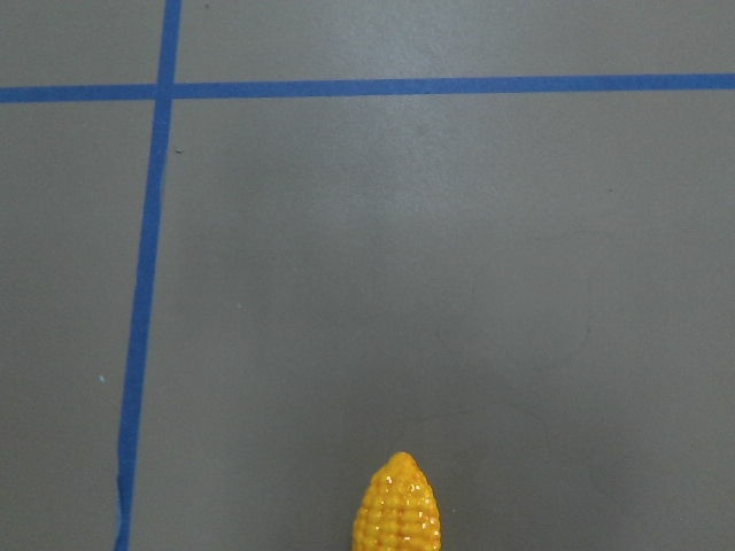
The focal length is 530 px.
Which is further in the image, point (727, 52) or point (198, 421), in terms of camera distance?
point (727, 52)

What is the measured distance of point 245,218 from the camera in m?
0.29

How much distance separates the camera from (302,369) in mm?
272

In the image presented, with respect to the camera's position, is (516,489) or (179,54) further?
(179,54)

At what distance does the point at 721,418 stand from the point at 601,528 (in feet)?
0.27

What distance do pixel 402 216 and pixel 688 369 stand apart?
167 millimetres

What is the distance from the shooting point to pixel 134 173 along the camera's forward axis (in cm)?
29.4

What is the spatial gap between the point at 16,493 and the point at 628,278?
33.0cm

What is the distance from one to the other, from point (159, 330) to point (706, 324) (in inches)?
11.25

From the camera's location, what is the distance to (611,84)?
0.995 ft

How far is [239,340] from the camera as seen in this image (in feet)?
0.90

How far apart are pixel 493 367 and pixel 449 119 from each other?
0.457 feet

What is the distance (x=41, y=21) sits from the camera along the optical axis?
1.031 ft

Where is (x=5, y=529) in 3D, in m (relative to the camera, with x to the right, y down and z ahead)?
(-0.177, 0.125, 0.256)

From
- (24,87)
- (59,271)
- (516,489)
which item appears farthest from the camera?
(24,87)

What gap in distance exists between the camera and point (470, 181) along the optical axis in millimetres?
292

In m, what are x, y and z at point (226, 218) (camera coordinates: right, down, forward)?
(-0.077, -0.030, 0.288)

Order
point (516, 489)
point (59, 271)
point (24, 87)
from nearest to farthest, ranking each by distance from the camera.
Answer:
point (516, 489), point (59, 271), point (24, 87)

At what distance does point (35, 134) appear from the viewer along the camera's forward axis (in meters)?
0.30

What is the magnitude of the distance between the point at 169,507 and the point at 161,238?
5.41 inches

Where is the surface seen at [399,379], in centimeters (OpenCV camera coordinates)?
(1.6, 5.4, 27.0)

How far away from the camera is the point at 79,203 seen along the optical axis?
29.0cm

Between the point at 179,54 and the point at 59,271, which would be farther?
the point at 179,54
